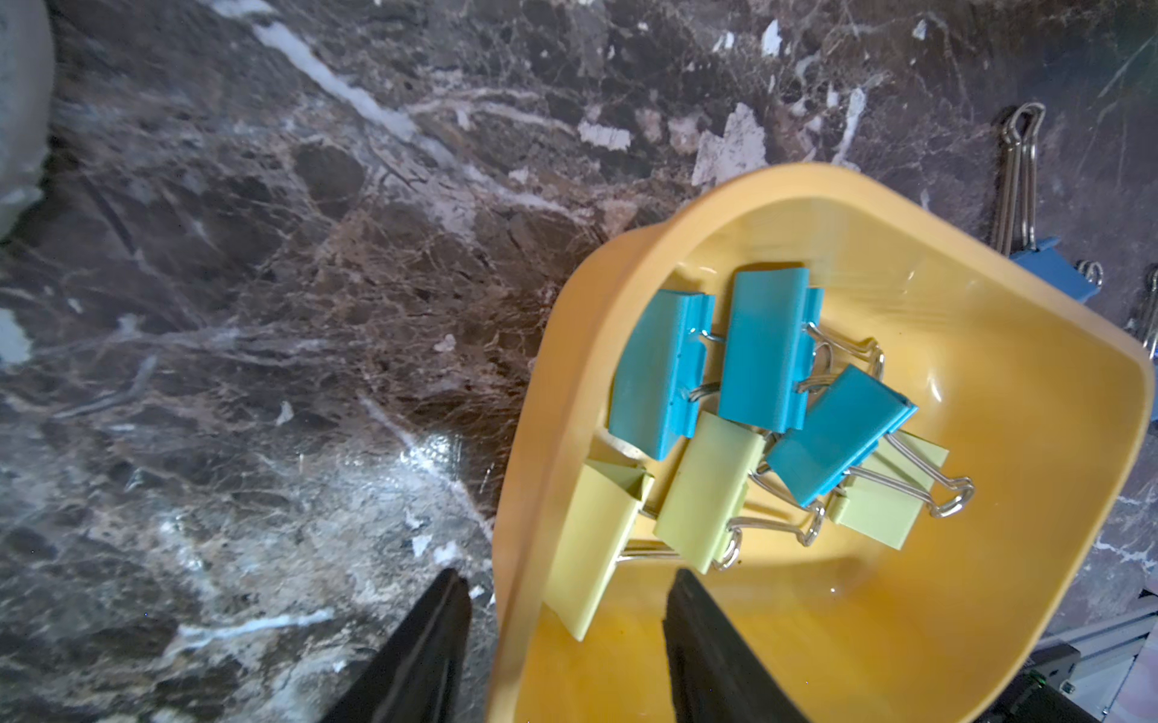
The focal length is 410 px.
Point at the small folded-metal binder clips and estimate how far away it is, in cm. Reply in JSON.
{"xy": [760, 350], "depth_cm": 13.5}
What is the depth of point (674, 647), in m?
0.088
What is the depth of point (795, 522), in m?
0.197
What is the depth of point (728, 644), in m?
0.070
